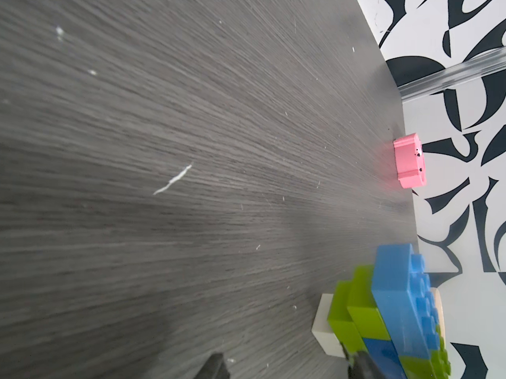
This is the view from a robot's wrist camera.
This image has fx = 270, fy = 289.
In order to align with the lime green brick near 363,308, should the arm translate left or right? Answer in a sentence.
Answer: To grasp the lime green brick near 363,308, the jaws have to slide right.
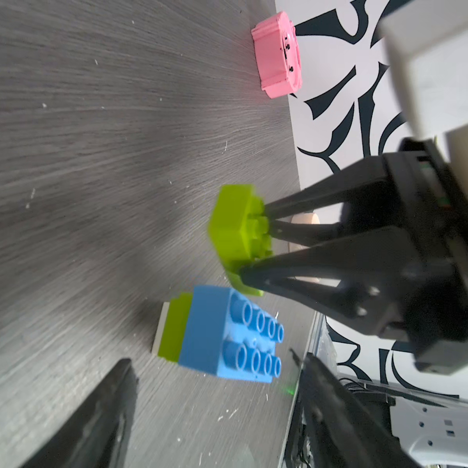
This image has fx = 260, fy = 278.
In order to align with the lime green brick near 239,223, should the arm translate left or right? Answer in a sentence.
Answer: To grasp the lime green brick near 239,223, the jaws have to slide right.
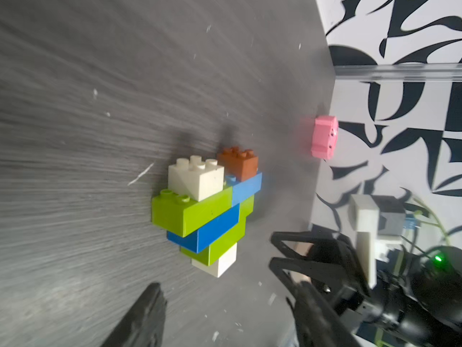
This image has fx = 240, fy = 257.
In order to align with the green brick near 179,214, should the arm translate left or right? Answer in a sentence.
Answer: To grasp the green brick near 179,214, the jaws have to slide left.
